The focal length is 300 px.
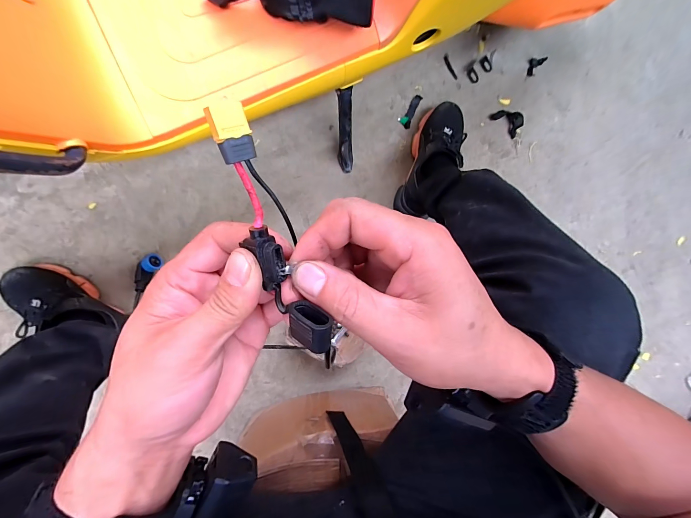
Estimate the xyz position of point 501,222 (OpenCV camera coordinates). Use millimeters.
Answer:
(200, -46, 380)

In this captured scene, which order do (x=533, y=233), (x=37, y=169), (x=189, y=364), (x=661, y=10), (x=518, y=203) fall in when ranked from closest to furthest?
(x=189, y=364), (x=37, y=169), (x=533, y=233), (x=518, y=203), (x=661, y=10)

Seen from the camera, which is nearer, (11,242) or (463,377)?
(463,377)

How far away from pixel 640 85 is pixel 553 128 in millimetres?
305

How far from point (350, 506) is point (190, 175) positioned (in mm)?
627

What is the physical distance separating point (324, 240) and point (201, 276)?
0.239ft

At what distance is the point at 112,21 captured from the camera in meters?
0.36

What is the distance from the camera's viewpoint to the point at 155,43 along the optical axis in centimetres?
37.0

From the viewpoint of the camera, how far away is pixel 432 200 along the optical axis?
524mm

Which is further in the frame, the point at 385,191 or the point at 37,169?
the point at 385,191

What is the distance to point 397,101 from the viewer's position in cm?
69.1

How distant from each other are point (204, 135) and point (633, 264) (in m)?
1.02

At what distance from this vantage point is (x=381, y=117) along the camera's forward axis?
68.5cm

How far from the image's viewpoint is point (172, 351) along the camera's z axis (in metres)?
0.13

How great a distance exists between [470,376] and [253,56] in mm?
447

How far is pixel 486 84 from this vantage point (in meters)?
0.72

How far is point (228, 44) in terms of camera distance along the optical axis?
0.39 meters

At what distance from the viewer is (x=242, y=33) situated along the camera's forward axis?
15.14 inches

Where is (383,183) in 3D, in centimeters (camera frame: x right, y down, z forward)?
(8.6, -17.2, 67.4)

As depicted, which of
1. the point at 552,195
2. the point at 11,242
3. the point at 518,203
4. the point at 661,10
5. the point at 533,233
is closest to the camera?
the point at 533,233

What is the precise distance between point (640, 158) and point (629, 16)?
401 millimetres

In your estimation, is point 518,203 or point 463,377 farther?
point 518,203

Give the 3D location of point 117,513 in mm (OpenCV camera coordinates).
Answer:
(-113, 126, 147)
